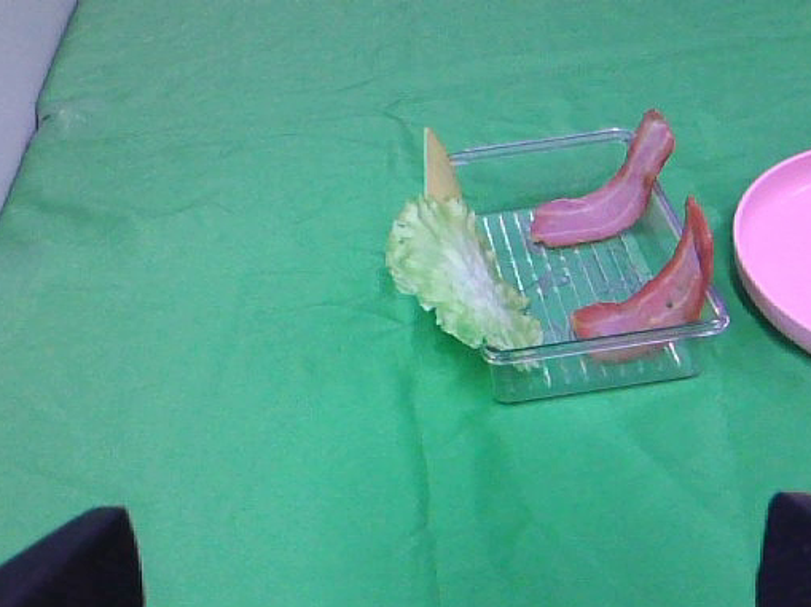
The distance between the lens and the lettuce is 438 millimetres.
